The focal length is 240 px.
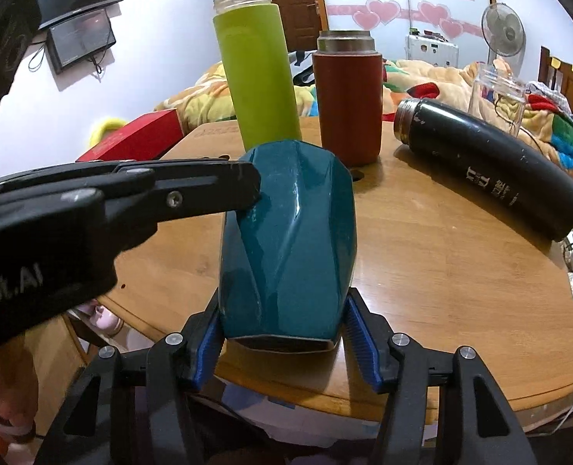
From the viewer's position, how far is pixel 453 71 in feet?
1.996

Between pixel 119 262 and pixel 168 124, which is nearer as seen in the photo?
pixel 119 262

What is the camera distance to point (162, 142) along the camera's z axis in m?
0.512

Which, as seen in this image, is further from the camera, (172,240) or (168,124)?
(168,124)

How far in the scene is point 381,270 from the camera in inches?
5.42

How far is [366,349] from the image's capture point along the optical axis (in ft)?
0.239

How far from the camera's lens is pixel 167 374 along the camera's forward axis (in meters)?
0.055

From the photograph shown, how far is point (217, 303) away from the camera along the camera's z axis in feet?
0.316

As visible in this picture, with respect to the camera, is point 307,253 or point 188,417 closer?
point 188,417

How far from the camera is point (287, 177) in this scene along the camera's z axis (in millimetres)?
94

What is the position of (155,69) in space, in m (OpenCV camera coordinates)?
(-0.870, -1.091, 1.139)

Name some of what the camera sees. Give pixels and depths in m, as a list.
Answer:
- red box (135, 142): 0.438 m
- teal faceted ceramic cup (290, 240): 0.082 m
- round wooden table (444, 271): 0.128 m

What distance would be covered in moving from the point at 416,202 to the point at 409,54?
1.665 meters

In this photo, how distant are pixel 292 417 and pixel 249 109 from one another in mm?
326

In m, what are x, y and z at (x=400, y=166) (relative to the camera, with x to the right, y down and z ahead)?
(0.110, -0.063, 0.206)

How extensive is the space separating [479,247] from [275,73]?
21.4 cm

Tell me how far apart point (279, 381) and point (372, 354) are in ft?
0.196

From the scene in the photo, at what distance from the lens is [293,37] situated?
6.406 ft
